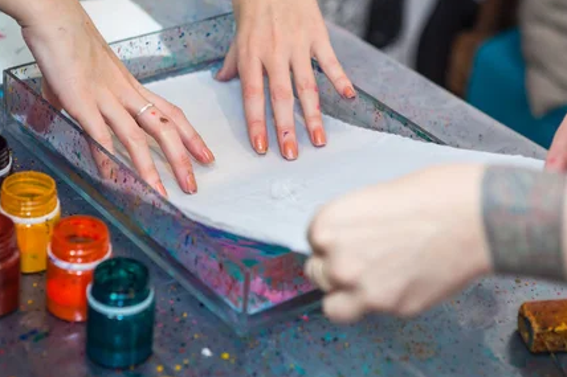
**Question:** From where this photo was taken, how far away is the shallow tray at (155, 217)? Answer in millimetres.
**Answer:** 1213 millimetres.

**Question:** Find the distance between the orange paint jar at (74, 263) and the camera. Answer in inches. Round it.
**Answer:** 45 inches.

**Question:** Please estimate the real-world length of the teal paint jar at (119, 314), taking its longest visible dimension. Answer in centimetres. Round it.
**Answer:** 8 centimetres.

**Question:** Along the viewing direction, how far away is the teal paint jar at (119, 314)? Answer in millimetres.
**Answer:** 1100 millimetres.

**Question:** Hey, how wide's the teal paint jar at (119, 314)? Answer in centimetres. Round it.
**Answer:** 5 centimetres.

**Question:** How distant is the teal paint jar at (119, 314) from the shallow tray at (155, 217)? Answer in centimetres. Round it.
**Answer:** 13 centimetres.

